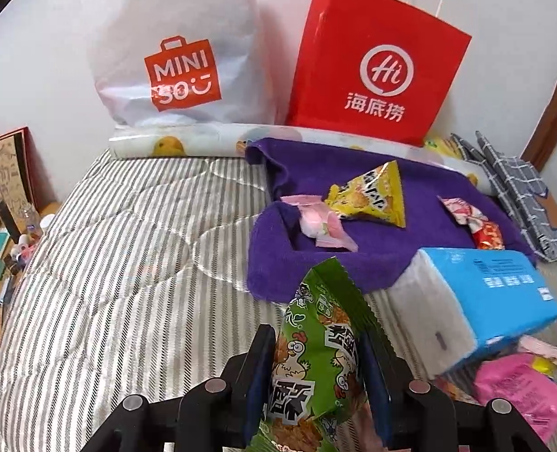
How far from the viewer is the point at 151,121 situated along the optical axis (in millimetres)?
329

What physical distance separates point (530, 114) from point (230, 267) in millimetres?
821

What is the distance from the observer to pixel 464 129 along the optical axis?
0.527 metres

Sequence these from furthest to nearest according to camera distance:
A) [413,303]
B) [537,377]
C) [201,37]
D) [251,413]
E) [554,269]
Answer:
[554,269]
[201,37]
[413,303]
[537,377]
[251,413]

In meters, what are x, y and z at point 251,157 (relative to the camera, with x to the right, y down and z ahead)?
(-0.034, -0.084, 0.339)

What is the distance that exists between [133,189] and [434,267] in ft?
1.007

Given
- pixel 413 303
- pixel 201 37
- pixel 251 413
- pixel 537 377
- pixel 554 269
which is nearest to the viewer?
pixel 251 413

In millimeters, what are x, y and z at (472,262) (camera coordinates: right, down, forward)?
(145, 24, 173)

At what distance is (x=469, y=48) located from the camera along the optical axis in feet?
1.281

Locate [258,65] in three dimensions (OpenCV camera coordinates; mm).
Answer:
(-32, -210, 323)

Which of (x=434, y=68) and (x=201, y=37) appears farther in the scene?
(x=434, y=68)

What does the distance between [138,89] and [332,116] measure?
0.281 meters

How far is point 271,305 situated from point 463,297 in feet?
0.440

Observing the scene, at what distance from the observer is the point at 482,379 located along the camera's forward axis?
108mm

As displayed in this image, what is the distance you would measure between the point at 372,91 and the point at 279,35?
185mm

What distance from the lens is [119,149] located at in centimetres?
31.6

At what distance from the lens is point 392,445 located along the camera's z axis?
0.051m

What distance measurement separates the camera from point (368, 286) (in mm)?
205

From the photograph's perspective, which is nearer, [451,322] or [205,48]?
[451,322]

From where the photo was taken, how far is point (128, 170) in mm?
314

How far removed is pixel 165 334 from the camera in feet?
0.546

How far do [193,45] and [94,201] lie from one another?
209mm

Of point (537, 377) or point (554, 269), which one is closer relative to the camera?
point (537, 377)
